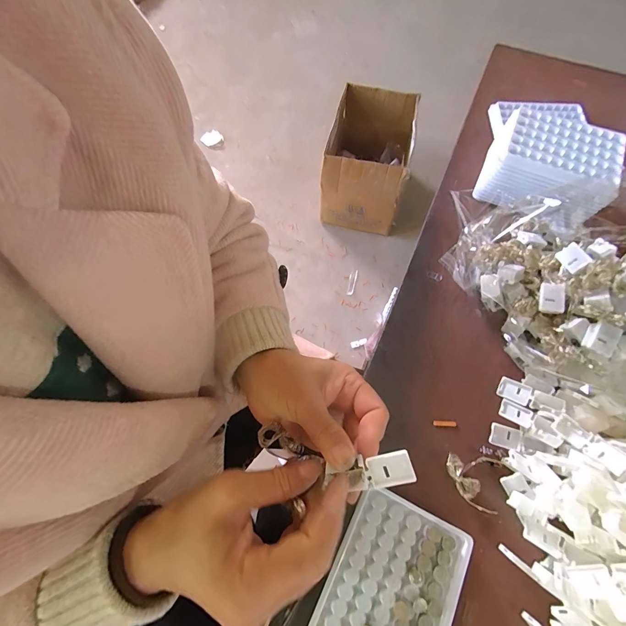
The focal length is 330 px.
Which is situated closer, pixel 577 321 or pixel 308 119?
pixel 577 321

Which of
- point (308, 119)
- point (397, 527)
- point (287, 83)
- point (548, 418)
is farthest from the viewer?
point (287, 83)

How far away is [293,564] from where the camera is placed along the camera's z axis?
0.558 feet

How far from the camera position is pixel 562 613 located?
0.249 m

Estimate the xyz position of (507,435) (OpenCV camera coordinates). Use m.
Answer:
(0.187, 0.118, 0.317)

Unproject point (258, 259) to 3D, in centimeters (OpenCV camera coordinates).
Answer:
(-5.7, -5.7, 34.6)

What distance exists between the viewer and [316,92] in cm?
166.2

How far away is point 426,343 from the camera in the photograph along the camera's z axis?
367mm

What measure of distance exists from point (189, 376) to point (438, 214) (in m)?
0.363

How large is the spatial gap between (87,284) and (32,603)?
199mm

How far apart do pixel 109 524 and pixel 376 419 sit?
0.188 meters

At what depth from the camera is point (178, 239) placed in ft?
0.730

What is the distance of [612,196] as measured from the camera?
35.1 centimetres

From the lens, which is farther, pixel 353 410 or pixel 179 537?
pixel 353 410

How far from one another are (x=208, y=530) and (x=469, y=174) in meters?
0.497

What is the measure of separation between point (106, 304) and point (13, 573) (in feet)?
0.470

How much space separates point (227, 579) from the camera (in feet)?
0.553

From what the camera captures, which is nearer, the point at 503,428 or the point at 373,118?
the point at 503,428

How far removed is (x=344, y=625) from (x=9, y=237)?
1.115 feet

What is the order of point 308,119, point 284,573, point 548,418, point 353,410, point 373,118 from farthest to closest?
point 308,119
point 373,118
point 548,418
point 353,410
point 284,573

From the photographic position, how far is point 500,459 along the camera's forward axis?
30.8 cm

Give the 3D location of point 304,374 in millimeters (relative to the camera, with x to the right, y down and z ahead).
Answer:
(-7, 47, 250)

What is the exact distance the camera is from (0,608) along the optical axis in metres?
0.195
